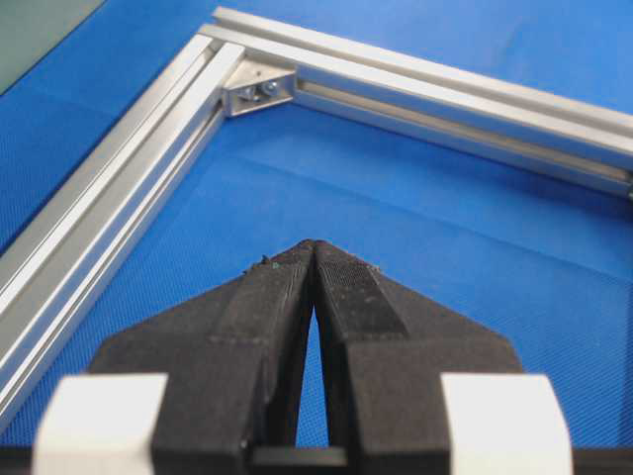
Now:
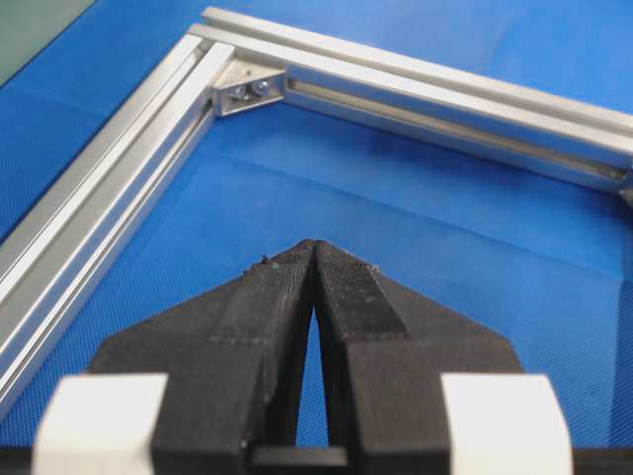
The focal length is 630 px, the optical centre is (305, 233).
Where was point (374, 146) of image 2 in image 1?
[382, 147]
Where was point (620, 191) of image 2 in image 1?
[629, 194]
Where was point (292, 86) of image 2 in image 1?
[301, 87]
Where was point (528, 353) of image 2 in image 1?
[535, 354]
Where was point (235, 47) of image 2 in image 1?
[245, 47]
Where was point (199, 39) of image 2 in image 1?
[209, 39]
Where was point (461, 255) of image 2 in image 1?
[469, 257]
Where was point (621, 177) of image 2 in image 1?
[629, 180]
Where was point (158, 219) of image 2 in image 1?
[167, 219]
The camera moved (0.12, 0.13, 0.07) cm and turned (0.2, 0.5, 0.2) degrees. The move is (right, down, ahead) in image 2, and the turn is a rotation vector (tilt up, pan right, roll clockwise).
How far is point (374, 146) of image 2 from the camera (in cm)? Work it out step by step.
Match in image 1: (382, 147)
Lens distortion: small
Corrected for the turn = (382, 147) rotated by (-0.2, -0.5, -0.2) degrees = (376, 149)
Shift in y = 149 − 146 = 3 px, too small to triangulate
Estimated depth ≈ 32.3 cm
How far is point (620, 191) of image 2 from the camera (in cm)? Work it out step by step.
Match in image 1: (629, 194)
Lens distortion: small
Corrected for the turn = (629, 194) rotated by (-0.2, -0.5, -0.2) degrees = (622, 195)
Shift in y = 195 − 191 = 4 px, too small to triangulate
Estimated depth ≈ 30.1 cm
